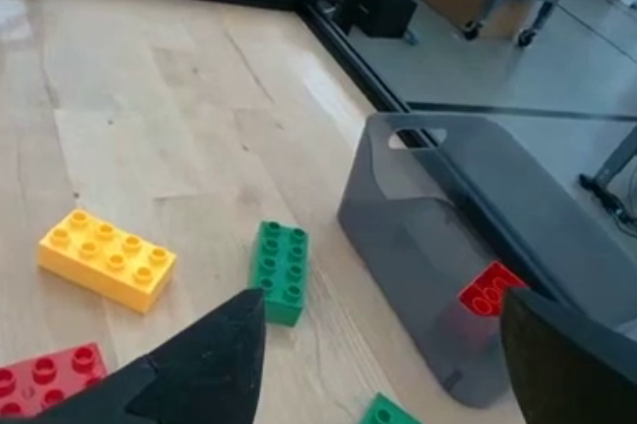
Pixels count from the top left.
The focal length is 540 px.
In the wrist camera's frame, what's the left/right, up/down and forward/back translation from the yellow brick seen at (90,253) to the red block seen at (29,386)?
[a] 0.2 cm to the left / 5.2 cm down / 5.4 cm back
[b] 0.2 cm to the left / 5.2 cm up / 5.4 cm back
a
Is the yellow brick seen at (90,253) over 1.6 cm wide?
[a] Yes
[b] No
a
